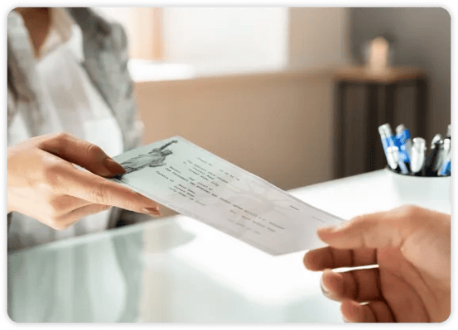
Give the depth of the blue pen at column 404, row 146 relative to the camera. In millimeters, please.

Roughly 1097 millimetres

Quick one: depth of the pen holder cup? In millimeters, please.

Roughly 1044 millimetres

